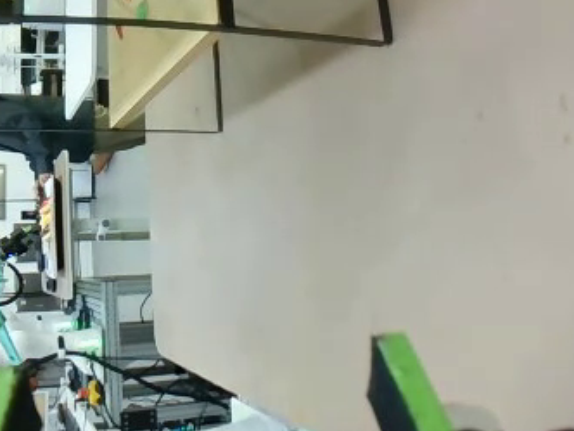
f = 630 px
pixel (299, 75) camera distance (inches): 26
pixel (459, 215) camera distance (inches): 18
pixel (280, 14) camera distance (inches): 27
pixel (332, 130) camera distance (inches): 24
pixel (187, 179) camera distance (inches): 40
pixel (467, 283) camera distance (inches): 18
